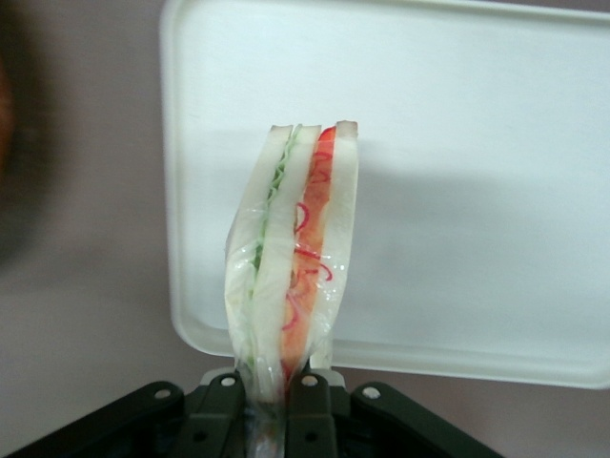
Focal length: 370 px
**Question:** The surface at [245, 150] is how far from the camera, in mm? Format: JSON
**Answer:** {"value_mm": 257}

**Question:** Depth of the surface at [457, 343] from the viewer, in mm? Format: JSON
**Answer:** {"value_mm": 307}

**Question:** which one closer to camera, the surface at [352, 399] or the surface at [6, 156]? Format: JSON
**Answer:** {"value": "surface at [352, 399]"}

